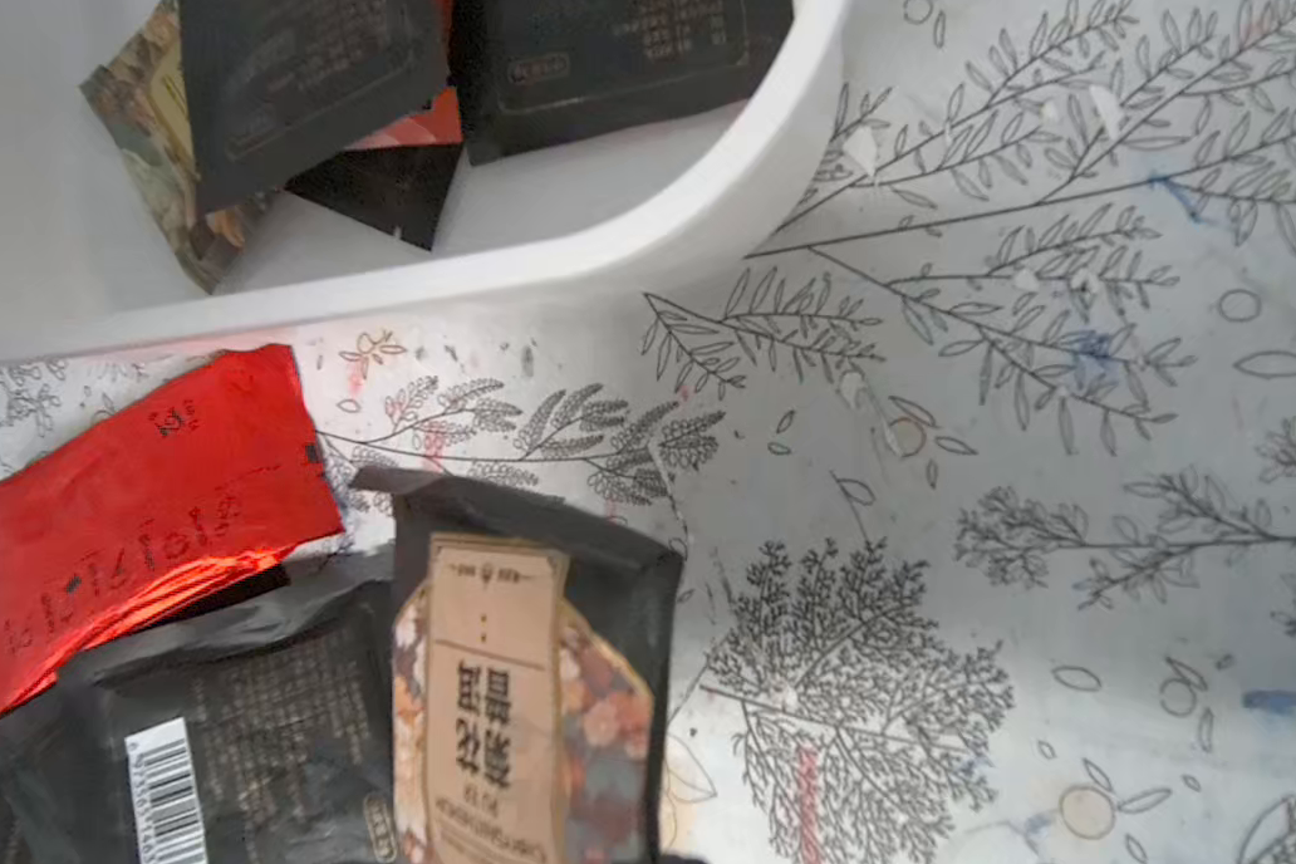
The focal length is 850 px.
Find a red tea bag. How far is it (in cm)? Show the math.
Location: (177, 501)
Edge pixels: (78, 437), (173, 611)
Span in pixels = sqrt((173 - 78)**2 + (611 - 437)**2) = 198 px
Real span ~ 4.8 cm
Distance from the camera = focal length * real span / span in pixels = 850 * 4.8 / 198 = 20.6 cm
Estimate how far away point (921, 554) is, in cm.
16.8
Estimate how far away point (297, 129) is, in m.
0.195
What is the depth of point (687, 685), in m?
0.182
